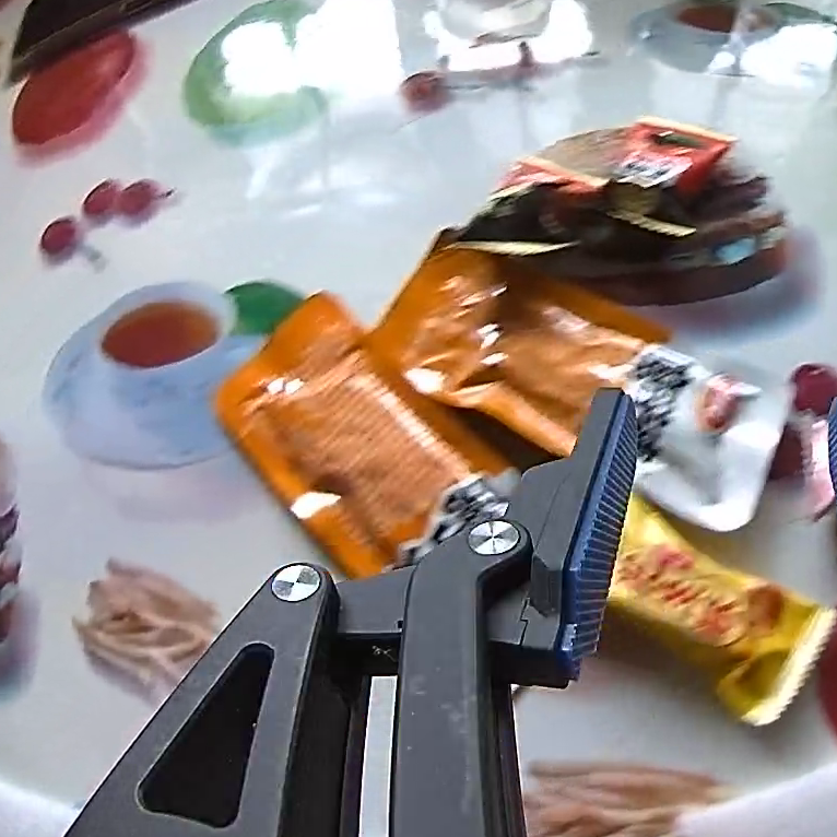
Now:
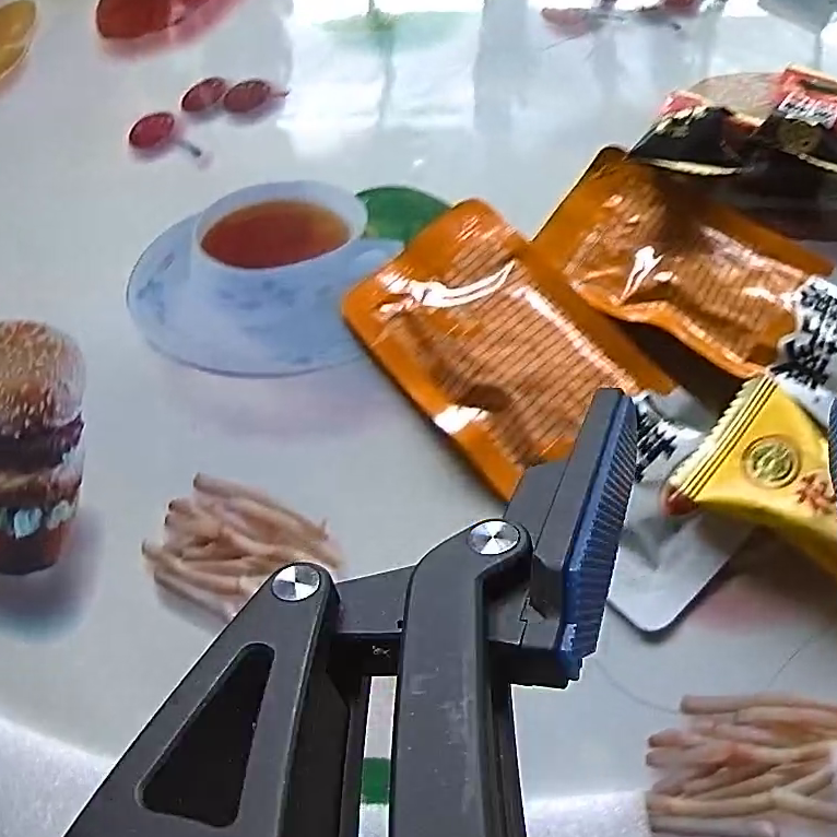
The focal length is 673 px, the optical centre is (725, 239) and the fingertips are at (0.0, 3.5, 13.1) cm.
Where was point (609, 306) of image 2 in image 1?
[442, 392]
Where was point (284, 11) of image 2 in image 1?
[171, 107]
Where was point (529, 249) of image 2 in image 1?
[370, 340]
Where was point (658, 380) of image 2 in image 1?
[489, 463]
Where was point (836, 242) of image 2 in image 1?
[680, 305]
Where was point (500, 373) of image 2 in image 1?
[345, 461]
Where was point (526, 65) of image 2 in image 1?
[387, 144]
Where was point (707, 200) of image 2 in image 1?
[543, 275]
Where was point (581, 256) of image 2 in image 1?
[419, 342]
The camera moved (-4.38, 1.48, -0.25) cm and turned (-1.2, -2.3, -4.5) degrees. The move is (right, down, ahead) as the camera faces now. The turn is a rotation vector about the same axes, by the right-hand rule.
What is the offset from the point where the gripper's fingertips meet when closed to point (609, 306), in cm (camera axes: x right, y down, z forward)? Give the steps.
In image 1: (442, 392)
Lens distortion: too large to triangulate
Estimated depth ≈ 18.1 cm
Right of the camera = (x - centre x) * depth / focal length = (609 - 725) * 18.1 / 673 = -3.1 cm
Down from the camera = (y - centre y) * depth / focal length = (306 - 239) * 18.1 / 673 = 1.8 cm
From the fingertips = (right, down, depth) - fingertips = (-3.1, 1.8, 18.1) - (0.0, 3.5, 13.1) = (-3.1, -1.7, 5.0) cm
Is that point where the fingertips would close? no
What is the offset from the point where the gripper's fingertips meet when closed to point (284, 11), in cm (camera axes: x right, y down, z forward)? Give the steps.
In image 1: (171, 107)
Lens distortion: too large to triangulate
Estimated depth ≈ 22.4 cm
Right of the camera ≈ -18.3 cm
Down from the camera ≈ -9.5 cm
From the fingertips = (right, down, depth) - fingertips = (-18.3, -9.5, 22.4) - (0.0, 3.5, 13.1) = (-18.3, -13.0, 9.3) cm
Is that point where the fingertips would close? no
